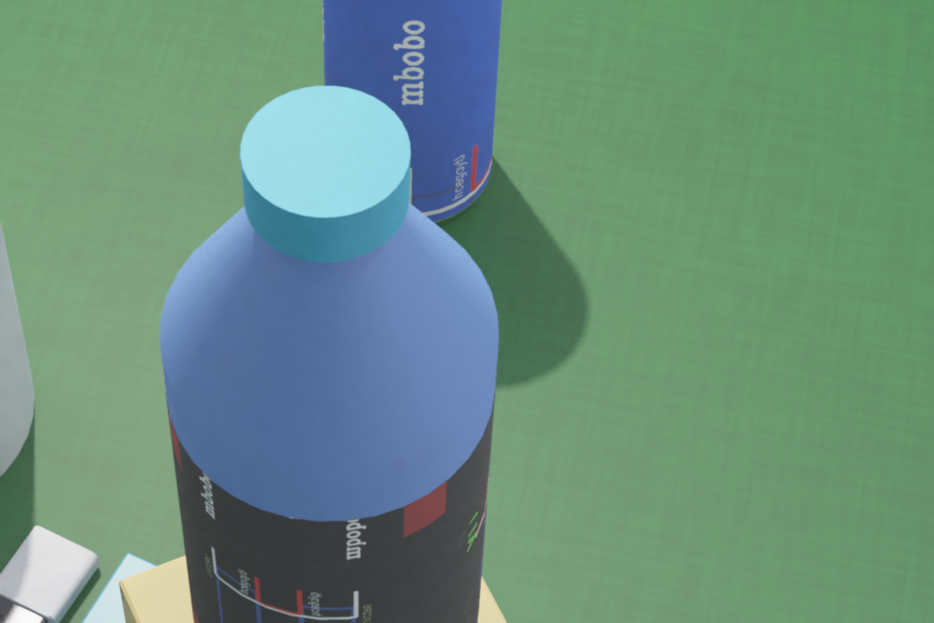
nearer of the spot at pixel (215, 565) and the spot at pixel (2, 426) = spot at pixel (215, 565)
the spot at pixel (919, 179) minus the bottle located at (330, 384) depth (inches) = 14
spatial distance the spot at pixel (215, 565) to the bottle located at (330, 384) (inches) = 3
